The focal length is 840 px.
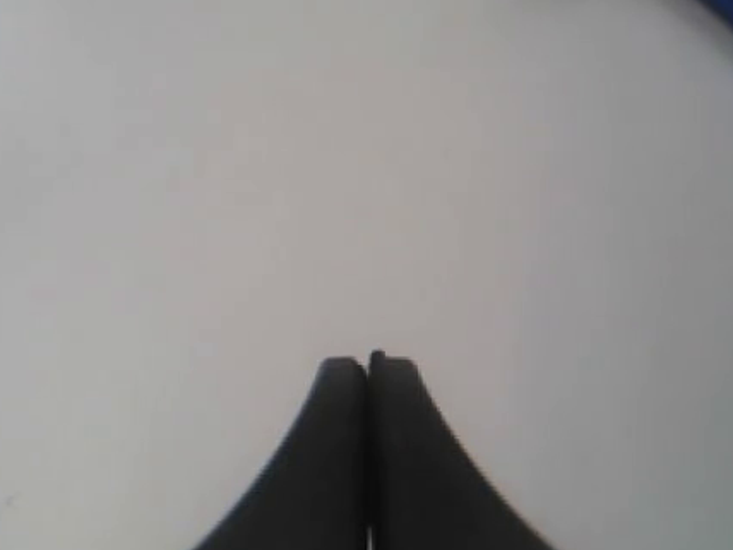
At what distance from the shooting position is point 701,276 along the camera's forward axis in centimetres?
28.5

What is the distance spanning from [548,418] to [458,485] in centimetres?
19.5

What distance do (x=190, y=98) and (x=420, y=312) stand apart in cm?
10.8

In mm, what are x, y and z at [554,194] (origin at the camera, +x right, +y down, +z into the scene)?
(64, -28, 288)

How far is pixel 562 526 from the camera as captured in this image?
267 millimetres

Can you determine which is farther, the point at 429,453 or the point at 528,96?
the point at 528,96

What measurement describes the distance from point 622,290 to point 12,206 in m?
0.203

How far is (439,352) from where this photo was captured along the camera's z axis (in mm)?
275

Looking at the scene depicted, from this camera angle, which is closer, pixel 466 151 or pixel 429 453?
pixel 429 453

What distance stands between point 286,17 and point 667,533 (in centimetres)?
21.0

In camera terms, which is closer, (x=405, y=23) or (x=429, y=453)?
(x=429, y=453)

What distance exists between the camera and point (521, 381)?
27.5cm

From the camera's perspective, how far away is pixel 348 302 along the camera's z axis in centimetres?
27.7

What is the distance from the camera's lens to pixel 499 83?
29.5 cm

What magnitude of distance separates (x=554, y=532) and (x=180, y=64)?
0.641 ft

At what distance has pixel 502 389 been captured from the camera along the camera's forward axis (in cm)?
27.4

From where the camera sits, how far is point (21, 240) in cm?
27.4

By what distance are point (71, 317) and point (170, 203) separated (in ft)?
0.157

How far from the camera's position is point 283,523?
0.258ft

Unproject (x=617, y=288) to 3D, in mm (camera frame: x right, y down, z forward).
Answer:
(83, 4, 283)

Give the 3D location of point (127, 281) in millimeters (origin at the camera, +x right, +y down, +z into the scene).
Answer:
(-77, 2, 274)
